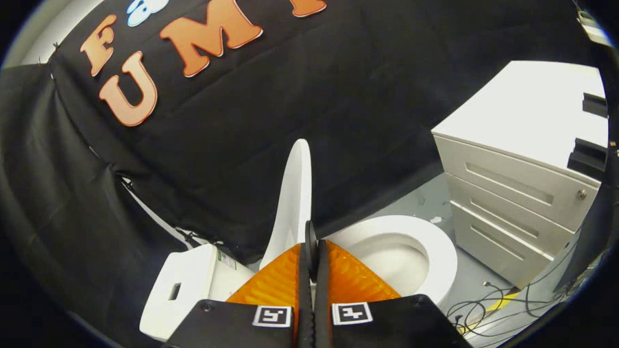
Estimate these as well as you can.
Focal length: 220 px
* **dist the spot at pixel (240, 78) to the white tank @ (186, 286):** 33 inches
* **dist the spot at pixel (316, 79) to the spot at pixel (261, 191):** 26 inches
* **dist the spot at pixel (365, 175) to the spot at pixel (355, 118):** 14 inches
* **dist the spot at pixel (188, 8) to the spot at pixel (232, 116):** 25 inches
